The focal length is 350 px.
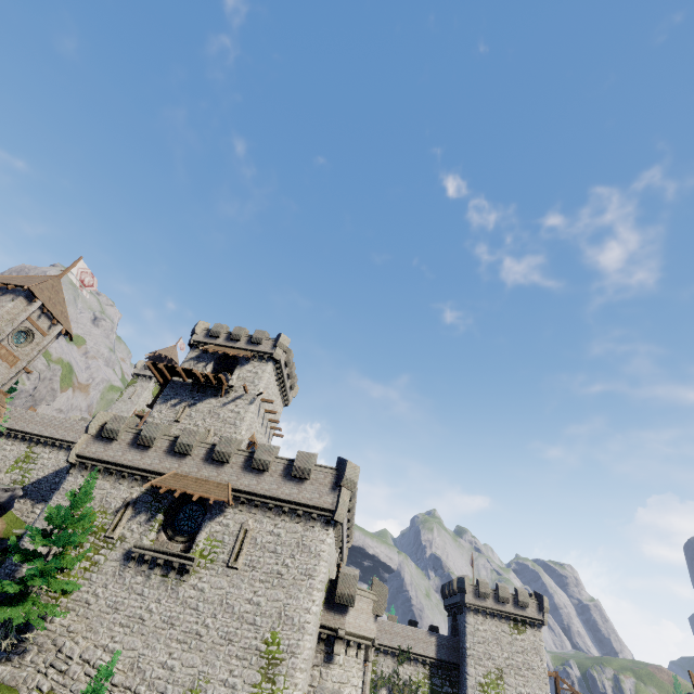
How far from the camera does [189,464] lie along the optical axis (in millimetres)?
25203

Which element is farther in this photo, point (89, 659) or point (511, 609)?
point (511, 609)

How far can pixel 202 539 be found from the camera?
22.3 metres

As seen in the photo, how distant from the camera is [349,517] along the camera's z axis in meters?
30.1

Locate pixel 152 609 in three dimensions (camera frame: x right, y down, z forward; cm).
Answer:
(-1128, 1524, 2011)

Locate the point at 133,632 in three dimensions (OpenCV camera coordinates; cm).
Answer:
(-1195, 1602, 1945)

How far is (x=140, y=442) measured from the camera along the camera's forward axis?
25.9 m

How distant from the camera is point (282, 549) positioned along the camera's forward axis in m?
22.1

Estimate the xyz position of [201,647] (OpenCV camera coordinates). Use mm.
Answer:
(-8012, 16531, 19062)

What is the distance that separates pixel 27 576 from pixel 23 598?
140 cm

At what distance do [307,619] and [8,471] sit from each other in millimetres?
39842

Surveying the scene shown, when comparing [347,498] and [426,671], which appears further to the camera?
[426,671]

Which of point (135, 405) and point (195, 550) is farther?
point (135, 405)

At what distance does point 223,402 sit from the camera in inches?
1385

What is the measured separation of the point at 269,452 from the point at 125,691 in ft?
45.0

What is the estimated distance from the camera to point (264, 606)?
2023 cm

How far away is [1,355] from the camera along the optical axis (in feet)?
104

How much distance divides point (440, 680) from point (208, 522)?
4238 centimetres

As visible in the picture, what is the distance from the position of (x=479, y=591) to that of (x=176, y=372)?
47749 mm

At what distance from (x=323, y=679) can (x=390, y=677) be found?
102 feet

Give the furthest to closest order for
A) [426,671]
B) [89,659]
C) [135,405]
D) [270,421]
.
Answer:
1. [135,405]
2. [426,671]
3. [270,421]
4. [89,659]

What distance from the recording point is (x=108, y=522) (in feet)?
75.7

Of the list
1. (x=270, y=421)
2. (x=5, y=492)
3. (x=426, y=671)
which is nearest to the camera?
(x=5, y=492)
